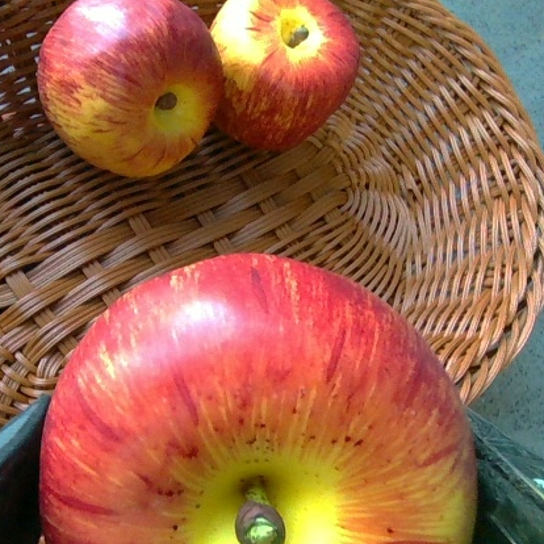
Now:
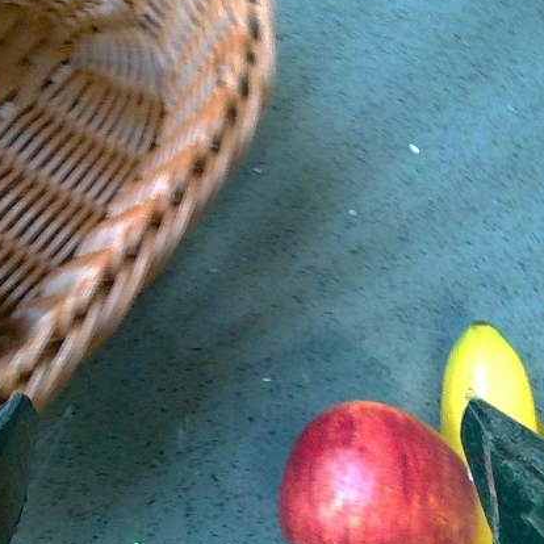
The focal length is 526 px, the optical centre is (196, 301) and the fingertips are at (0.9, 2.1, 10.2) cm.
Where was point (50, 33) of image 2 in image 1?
[333, 178]
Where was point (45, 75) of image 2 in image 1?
[321, 213]
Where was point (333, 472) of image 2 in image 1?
out of view
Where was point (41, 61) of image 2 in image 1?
[321, 200]
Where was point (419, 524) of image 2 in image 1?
out of view
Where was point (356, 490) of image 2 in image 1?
out of view
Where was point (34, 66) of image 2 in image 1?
[315, 202]
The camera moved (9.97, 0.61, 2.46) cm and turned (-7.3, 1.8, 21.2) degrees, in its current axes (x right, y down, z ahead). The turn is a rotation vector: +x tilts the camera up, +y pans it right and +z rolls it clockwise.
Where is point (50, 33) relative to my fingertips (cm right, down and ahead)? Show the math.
Same point in image 1: (333, 178)
Lens distortion: small
Corrected for the turn = (333, 178) rotated by (7.3, -1.8, -21.2) degrees = (253, 67)
Disparity in x = 253 - 50 = 203 px
Pixels from centre = 253 - 196 = 57 px
Depth = (focal length * move right - pixels from centre * move ahead) / disparity = (526 * 9.97 - 57 * 2.46) / 203 = (5244.22 - 140.22) / 203 = 5104 / 203 = 25.1 cm
Right of the camera = (x - centre x) * depth / focal length = (50 - 196) * 25.1 / 526 = -7.0 cm
Down from the camera = (y - centre y) * depth / focal length = (33 - 301) * 25.1 / 526 = -12.8 cm
Offset = (right, down, depth) - fingertips = (-7.0, -12.8, 25.1) - (0.9, 2.1, 10.2) = (-7.9, -14.9, 14.9) cm
Is that point where the fingertips would close? no
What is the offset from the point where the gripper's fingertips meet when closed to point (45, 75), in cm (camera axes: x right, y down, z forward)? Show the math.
Same point in image 1: (321, 213)
Lens distortion: small
Corrected for the turn = (321, 213) rotated by (7.3, -1.8, -21.2) degrees = (254, 107)
Disparity in x = 254 - 45 = 209 px
Pixels from centre = 254 - 196 = 58 px
Depth = (focal length * move right - pixels from centre * move ahead) / disparity = (526 * 9.97 - 58 * 2.46) / 209 = (5244.22 - 142.68) / 209 = 5101.54 / 209 = 24.4 cm
Right of the camera ≈ -7.1 cm
Down from the camera ≈ -10.6 cm
Offset = (right, down, depth) - fingertips = (-7.1, -10.6, 24.4) - (0.9, 2.1, 10.2) = (-8.0, -12.7, 14.2) cm
Is that point where the fingertips would close? no
